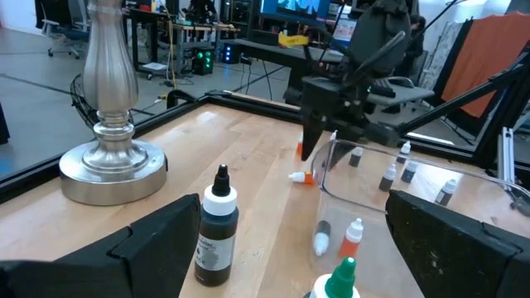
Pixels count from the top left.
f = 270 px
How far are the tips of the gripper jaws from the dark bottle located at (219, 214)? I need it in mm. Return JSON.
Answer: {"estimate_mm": 124}
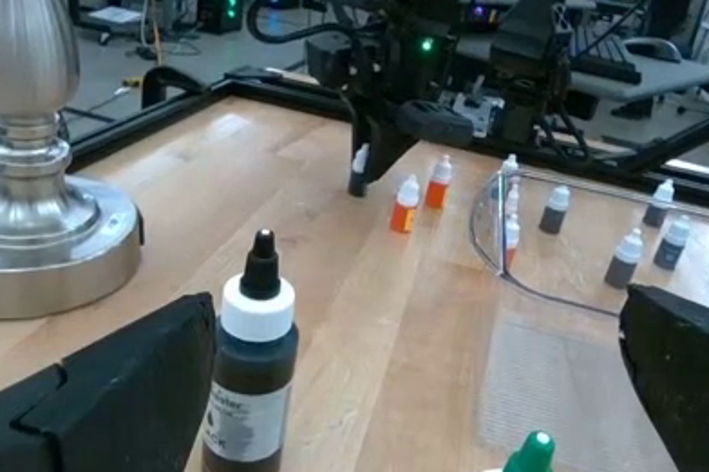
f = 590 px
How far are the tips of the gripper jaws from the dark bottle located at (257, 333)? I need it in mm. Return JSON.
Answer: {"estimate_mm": 123}
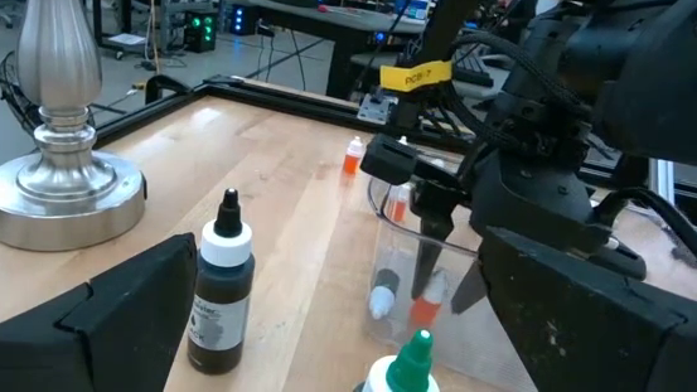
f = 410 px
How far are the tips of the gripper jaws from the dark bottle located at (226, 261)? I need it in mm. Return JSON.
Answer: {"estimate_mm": 123}
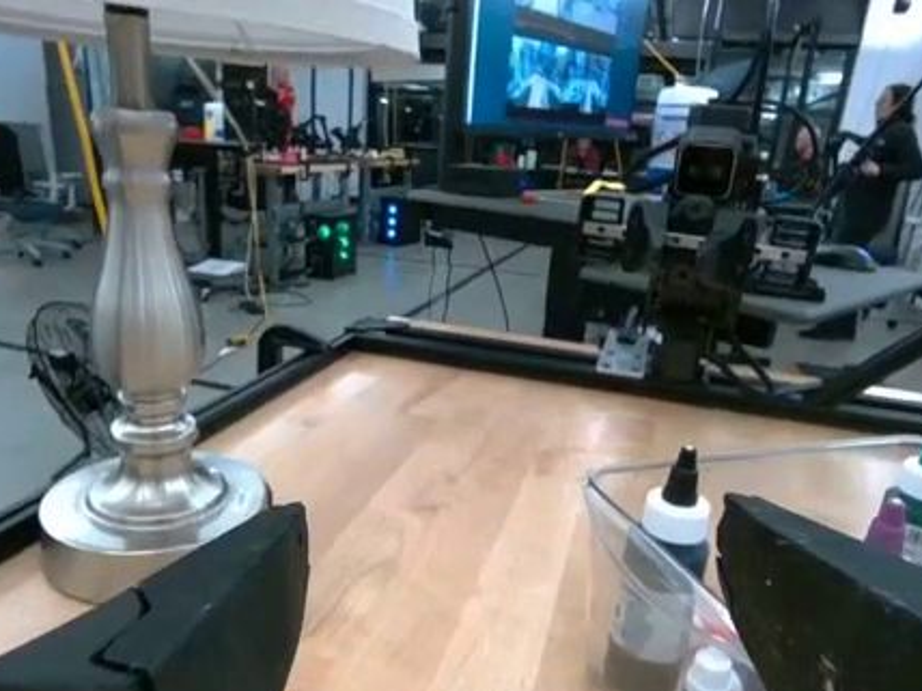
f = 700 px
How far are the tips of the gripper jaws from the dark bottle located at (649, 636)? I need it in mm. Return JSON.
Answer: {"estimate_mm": 210}
